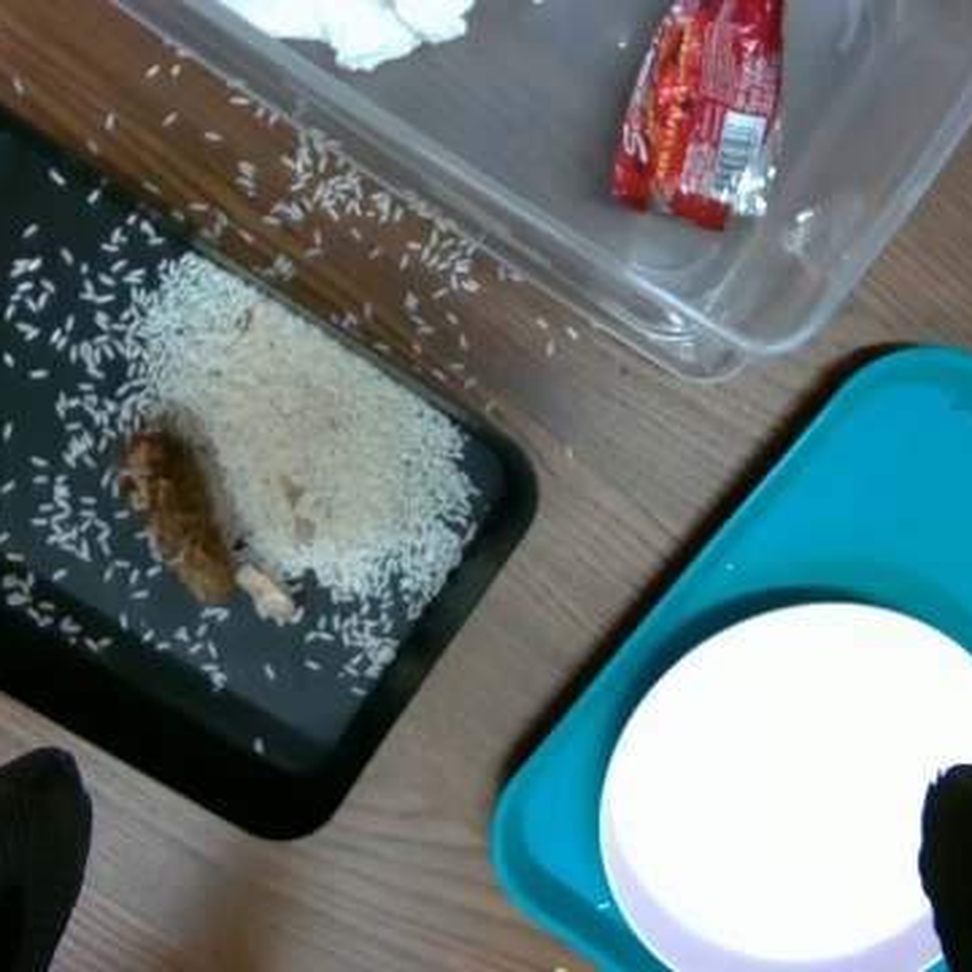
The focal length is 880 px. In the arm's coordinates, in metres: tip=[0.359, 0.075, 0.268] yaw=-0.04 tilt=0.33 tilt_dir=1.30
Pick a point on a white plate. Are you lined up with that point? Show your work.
White plate: at (792, 738)
Spot straight below the gripper: (460, 483)
Gap right in the picture: about 0.147 m
Gap up in the picture: about -0.113 m
Picture right, in the arm's axes = (cos(yaw), sin(yaw)) = (cos(-0.04), sin(-0.04)) = (0.999, -0.040)
Picture up, in the arm's axes = (-sin(yaw), cos(yaw)) = (0.040, 0.999)
Move = gap right * picture right + gap up * picture up = 0.147 * (0.999, -0.040) + (-0.113) * (0.040, 0.999) = (0.142, -0.119) m
New position = tip + move = (0.359, 0.075) + (0.142, -0.119) = (0.501, -0.044) m
Length of the move = sqrt(0.142^2 + (-0.119)^2) = 0.185 m
Lined up (within 0.02 m)? 0.185 >= 0.02, so no
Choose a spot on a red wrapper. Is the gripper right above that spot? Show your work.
Red wrapper: at (703, 109)
Spot straight below the gripper: (460, 483)
Gap right in the picture: about 0.088 m
Gap up in the picture: about 0.143 m
Picture right, in the arm's axes = (cos(yaw), sin(yaw)) = (cos(-0.04), sin(-0.04)) = (0.999, -0.040)
Picture up, in the arm's axes = (-sin(yaw), cos(yaw)) = (0.040, 0.999)
Move = gap right * picture right + gap up * picture up = 0.088 * (0.999, -0.040) + 0.143 * (0.040, 0.999) = (0.094, 0.139) m
New position = tip + move = (0.359, 0.075) + (0.094, 0.139) = (0.453, 0.214) m
Length of the move = sqrt(0.094^2 + 0.139^2) = 0.168 m
Lined up (within 0.02 m)? 0.168 >= 0.02, so no
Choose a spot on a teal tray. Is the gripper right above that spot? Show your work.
Teal tray: at (935, 511)
Spot straight below the gripper: (460, 483)
Gap right in the picture: about 0.206 m
Gap up in the picture: about -0.012 m
Picture right, in the arm's axes = (cos(yaw), sin(yaw)) = (cos(-0.04), sin(-0.04)) = (0.999, -0.040)
Picture up, in the arm's axes = (-sin(yaw), cos(yaw)) = (0.040, 0.999)
Move = gap right * picture right + gap up * picture up = 0.206 * (0.999, -0.040) + (-0.012) * (0.040, 0.999) = (0.205, -0.020) m
New position = tip + move = (0.359, 0.075) + (0.205, -0.020) = (0.564, 0.055) m
Length of the move = sqrt(0.205^2 + (-0.020)^2) = 0.206 m
Lined up (within 0.02 m)? 0.206 >= 0.02, so no
